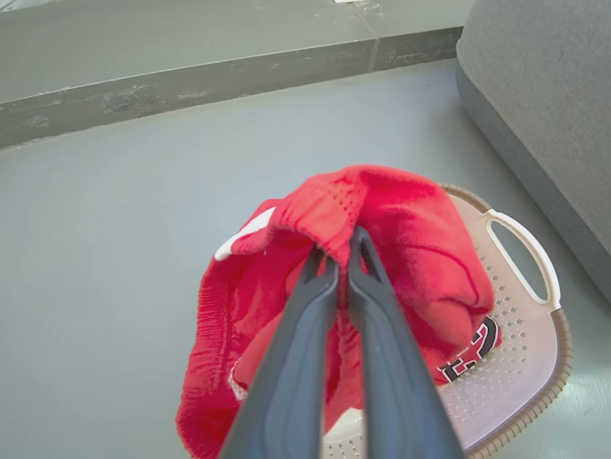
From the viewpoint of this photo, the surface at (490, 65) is 40 cm away.
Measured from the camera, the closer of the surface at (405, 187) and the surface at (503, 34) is the surface at (405, 187).
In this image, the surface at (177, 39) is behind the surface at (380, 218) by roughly 39 cm.
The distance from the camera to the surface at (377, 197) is 10 cm.
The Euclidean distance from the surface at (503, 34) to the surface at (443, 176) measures 21 cm.
